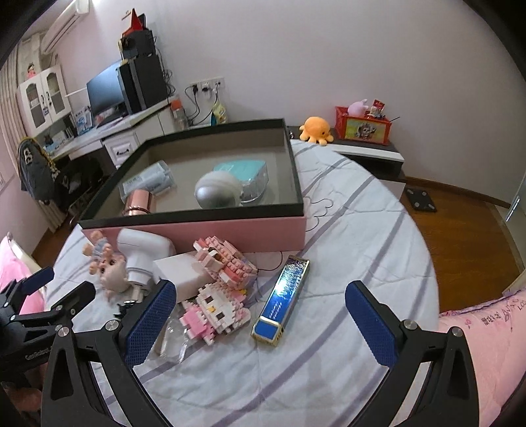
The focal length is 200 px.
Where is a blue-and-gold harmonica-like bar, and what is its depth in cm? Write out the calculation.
Pixel: (283, 299)
Edge pixels: (270, 293), (294, 306)
Size in the image = sqrt((294 - 270)^2 + (306 - 293)^2) = 27 px
Real size ≈ 2.1 cm
Distance = focal length * real size / size in the image = 200 * 2.1 / 27 = 15.6 cm
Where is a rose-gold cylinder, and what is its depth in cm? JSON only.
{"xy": [138, 202], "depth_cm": 21.5}
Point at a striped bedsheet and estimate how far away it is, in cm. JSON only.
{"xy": [345, 210], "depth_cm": 22.9}
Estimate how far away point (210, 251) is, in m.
0.15
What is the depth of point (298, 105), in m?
1.15
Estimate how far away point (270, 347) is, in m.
0.14
